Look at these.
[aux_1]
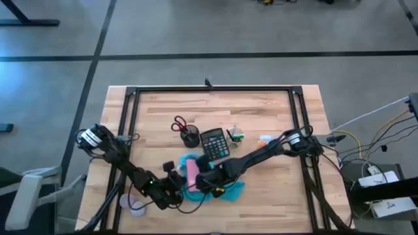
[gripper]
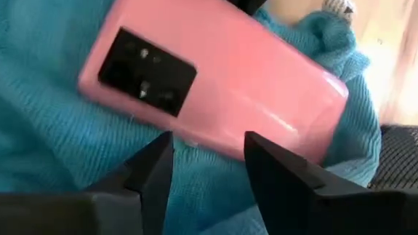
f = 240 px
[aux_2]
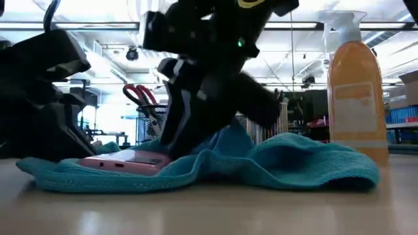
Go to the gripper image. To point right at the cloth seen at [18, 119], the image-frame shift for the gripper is up.
